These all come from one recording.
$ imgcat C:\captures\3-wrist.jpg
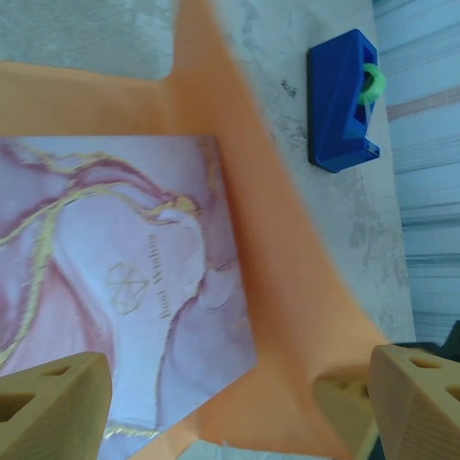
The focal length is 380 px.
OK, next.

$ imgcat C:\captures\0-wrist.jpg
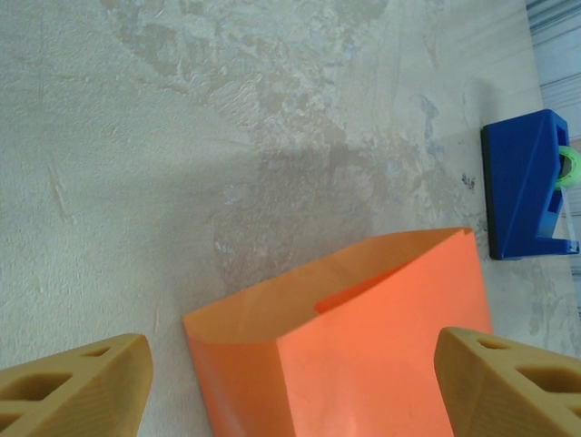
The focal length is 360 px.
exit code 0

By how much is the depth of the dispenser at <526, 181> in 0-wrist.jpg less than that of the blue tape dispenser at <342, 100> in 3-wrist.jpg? 66 mm.
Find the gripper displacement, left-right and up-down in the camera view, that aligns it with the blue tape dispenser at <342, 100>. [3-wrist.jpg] Right by 123 mm, up by 16 mm.
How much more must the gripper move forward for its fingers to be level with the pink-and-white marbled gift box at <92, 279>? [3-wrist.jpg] Approx. 69 mm.
